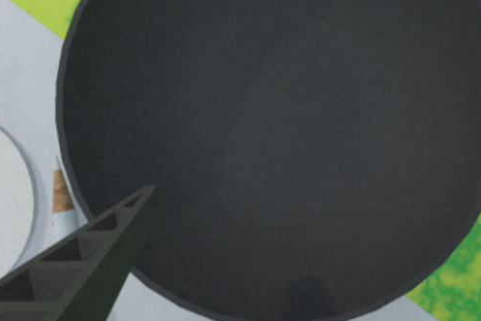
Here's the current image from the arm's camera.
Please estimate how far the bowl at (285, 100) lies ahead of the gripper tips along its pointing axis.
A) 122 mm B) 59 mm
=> B
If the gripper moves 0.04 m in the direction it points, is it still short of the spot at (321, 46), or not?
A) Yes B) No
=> A
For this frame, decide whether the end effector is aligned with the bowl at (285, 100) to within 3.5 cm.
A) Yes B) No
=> A
